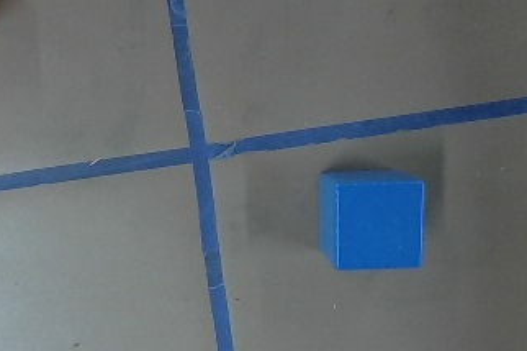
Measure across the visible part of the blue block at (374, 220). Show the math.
Actual span ≈ 5.6 cm
Edge pixels: (321, 220), (423, 220)
Span in pixels = 423 - 321 = 102 px
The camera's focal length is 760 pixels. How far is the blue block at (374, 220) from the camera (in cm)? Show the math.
Depth = focal length × actual span / span in pixels = 760 × 5.6 / 102 = 41.7 cm
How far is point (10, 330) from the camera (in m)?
0.48
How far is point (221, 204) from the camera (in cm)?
46.8
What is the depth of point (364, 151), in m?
0.46
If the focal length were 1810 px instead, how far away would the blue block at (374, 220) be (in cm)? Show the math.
Depth = focal length × actual span / span in pixels = 1810 × 5.6 / 102 = 99.4 cm
